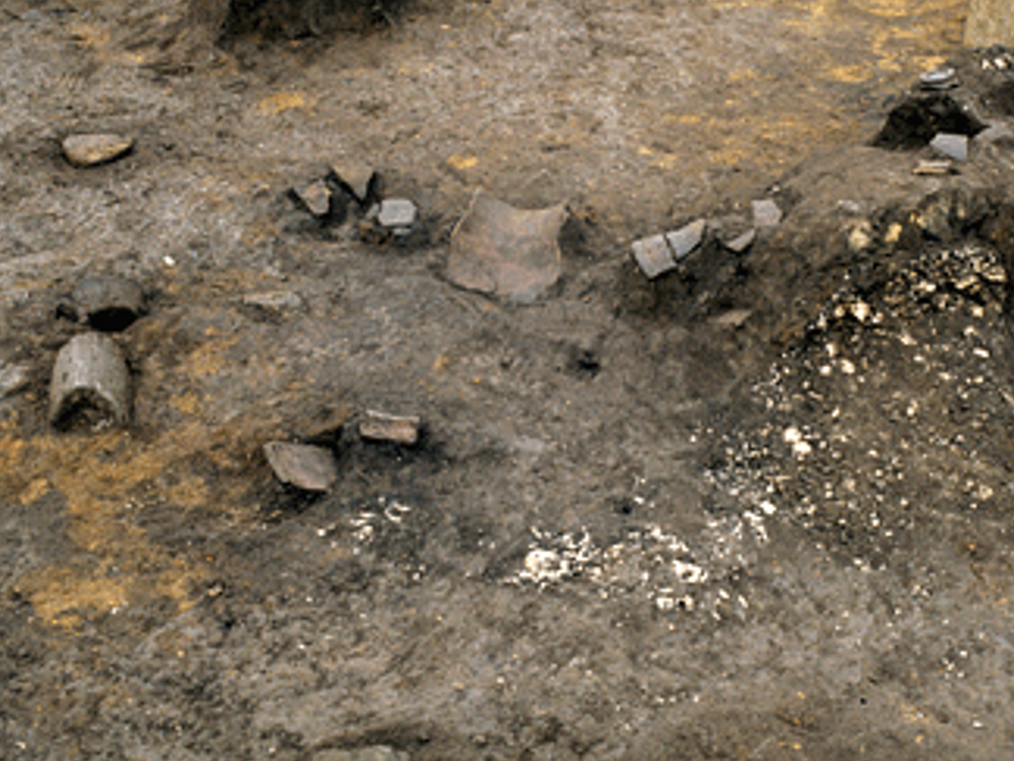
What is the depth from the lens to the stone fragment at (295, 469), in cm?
362.3
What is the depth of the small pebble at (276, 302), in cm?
429.3
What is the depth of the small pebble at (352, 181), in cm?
496.1
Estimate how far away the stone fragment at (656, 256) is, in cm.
427.1
